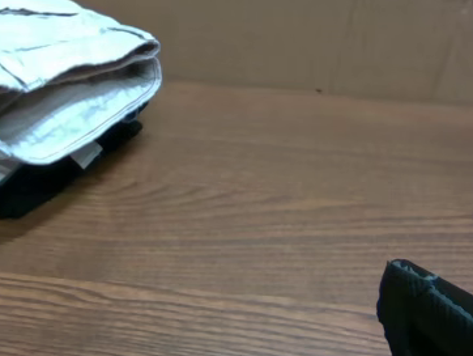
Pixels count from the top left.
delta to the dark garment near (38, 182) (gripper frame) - Left by 4.8 inches; down by 5.1 inches; forward by 9.1 inches.
